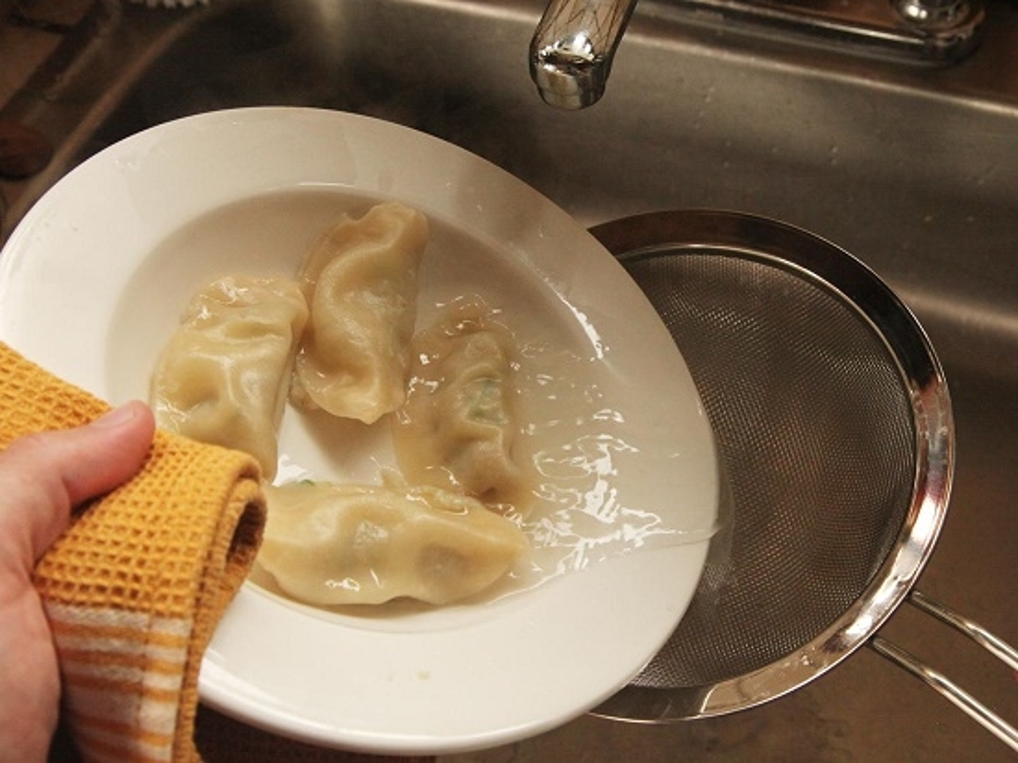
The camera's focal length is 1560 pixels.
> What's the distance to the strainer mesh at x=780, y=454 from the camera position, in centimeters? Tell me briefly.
The strainer mesh at x=780, y=454 is at a depth of 59.7 centimeters.
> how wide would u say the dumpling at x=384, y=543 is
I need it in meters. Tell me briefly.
The real width of the dumpling at x=384, y=543 is roughly 0.036 meters.
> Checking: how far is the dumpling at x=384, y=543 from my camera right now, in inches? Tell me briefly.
The range from the camera to the dumpling at x=384, y=543 is 19.0 inches.
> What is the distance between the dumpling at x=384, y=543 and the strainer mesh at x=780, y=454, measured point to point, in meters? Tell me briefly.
Between the dumpling at x=384, y=543 and the strainer mesh at x=780, y=454, the distance is 0.184 meters.
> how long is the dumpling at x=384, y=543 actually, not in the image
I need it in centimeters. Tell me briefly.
Taking its longest dimension, the dumpling at x=384, y=543 measures about 8.1 centimeters.
